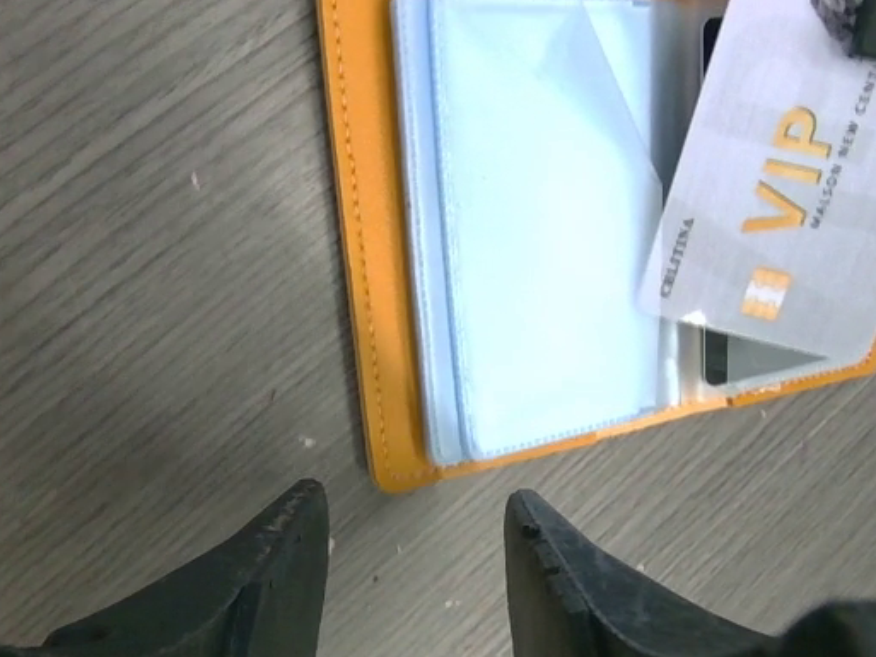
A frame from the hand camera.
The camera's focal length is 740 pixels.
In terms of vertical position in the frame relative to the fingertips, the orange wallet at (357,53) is further up.
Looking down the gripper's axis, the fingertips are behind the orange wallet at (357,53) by 5.9 cm.
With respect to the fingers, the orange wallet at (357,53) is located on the left.
